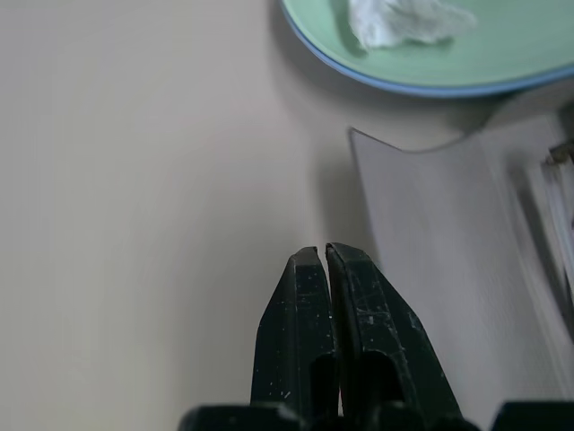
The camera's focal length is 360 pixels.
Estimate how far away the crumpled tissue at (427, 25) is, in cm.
16.1
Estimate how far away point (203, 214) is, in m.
0.181
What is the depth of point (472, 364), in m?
0.128
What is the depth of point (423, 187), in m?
0.150
